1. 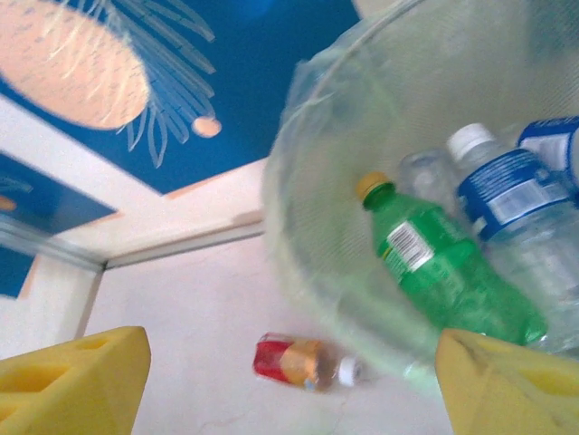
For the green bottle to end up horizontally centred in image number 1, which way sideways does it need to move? left
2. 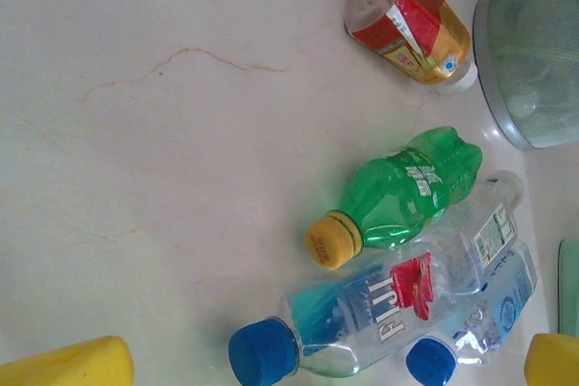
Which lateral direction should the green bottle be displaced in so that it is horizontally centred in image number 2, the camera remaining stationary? left
